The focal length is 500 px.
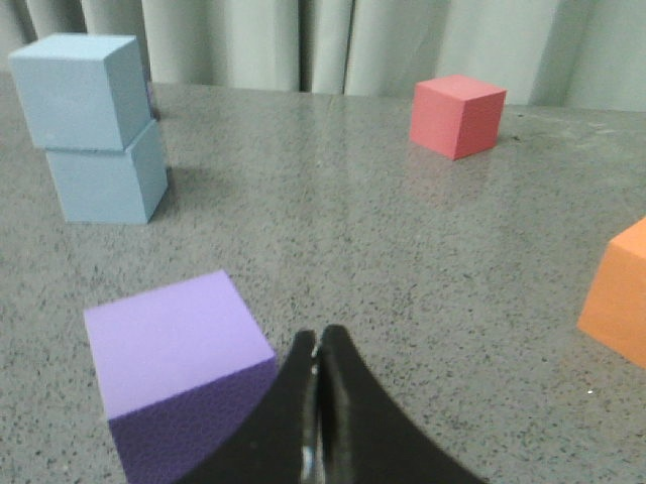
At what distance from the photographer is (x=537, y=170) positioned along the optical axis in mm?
465

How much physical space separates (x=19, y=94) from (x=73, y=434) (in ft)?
0.696

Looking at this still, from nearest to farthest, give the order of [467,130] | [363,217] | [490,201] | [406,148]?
[363,217]
[490,201]
[467,130]
[406,148]

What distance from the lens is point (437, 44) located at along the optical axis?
0.618 m

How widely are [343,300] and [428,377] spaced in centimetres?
7.1

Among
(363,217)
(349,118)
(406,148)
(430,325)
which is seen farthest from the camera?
(349,118)

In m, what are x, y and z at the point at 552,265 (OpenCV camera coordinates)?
(0.159, 0.024, 0.343)

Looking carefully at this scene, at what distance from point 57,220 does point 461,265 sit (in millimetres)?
296

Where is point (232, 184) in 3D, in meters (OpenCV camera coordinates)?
(-0.075, -0.040, 0.428)

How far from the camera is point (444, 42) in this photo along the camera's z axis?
617 millimetres

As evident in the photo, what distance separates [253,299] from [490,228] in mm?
191

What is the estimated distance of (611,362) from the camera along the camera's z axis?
10.69 inches

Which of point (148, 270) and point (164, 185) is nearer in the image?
point (148, 270)

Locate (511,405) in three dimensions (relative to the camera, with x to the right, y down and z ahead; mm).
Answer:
(94, 86, 246)

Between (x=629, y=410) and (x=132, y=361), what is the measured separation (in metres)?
0.233

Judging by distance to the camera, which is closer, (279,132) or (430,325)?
(430,325)

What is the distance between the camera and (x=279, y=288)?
315 mm

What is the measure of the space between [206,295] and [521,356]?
0.570 feet

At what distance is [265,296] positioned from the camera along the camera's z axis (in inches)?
12.13

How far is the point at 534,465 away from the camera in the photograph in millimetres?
221

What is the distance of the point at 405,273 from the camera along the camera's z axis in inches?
13.03

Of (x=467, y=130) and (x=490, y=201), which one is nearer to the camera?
(x=490, y=201)

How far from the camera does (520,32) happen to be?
0.576m
